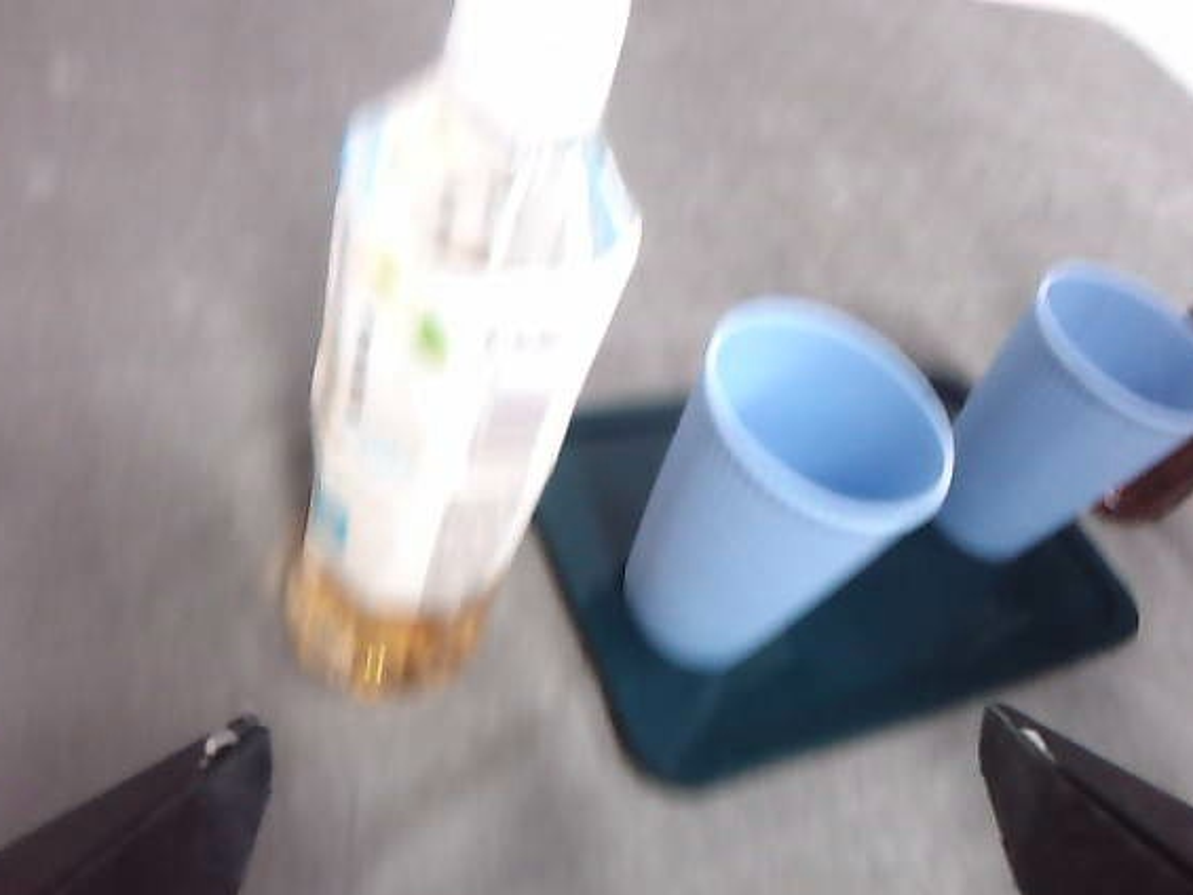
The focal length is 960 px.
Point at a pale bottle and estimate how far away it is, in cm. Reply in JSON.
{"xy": [467, 359], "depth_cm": 20.0}
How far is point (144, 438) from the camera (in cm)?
34.7
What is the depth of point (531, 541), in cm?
37.8
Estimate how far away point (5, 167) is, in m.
0.40
